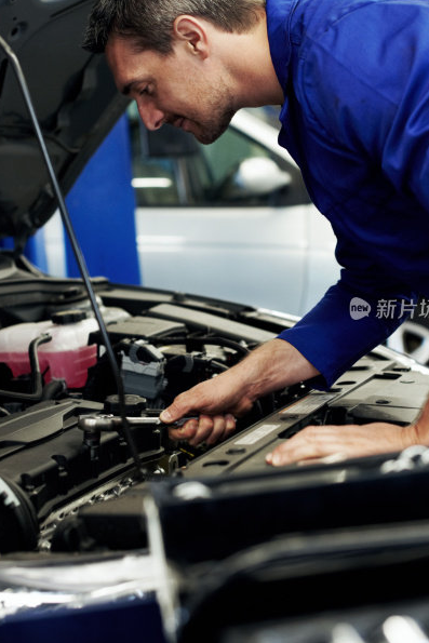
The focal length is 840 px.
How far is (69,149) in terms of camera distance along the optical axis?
227 cm

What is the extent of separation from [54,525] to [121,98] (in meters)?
1.33

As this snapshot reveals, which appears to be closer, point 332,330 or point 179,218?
point 332,330

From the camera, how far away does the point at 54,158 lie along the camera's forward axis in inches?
89.4

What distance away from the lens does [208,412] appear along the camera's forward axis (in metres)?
1.58

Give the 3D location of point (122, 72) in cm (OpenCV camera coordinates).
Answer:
(-16, -44, 149)

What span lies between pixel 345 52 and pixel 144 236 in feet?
10.3

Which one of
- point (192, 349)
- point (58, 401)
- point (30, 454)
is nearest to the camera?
point (30, 454)

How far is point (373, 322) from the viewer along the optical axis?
1725 mm

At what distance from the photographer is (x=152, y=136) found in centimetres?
313

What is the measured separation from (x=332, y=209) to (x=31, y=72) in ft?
3.19

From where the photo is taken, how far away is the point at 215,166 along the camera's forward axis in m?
4.09

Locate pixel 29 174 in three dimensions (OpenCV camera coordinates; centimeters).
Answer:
(-50, -40, 227)

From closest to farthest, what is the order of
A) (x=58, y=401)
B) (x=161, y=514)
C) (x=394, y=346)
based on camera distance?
1. (x=161, y=514)
2. (x=58, y=401)
3. (x=394, y=346)

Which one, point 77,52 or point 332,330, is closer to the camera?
point 332,330

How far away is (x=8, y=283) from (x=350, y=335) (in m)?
0.94

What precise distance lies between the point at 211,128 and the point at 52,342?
652 mm

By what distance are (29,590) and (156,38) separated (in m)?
0.95

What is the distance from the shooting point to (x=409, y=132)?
1169 mm

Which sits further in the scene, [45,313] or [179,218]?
[179,218]

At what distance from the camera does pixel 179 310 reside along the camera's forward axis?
7.25ft

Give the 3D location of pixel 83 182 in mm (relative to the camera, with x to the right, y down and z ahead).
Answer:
(-595, -635, 3818)

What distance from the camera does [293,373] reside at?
170 cm
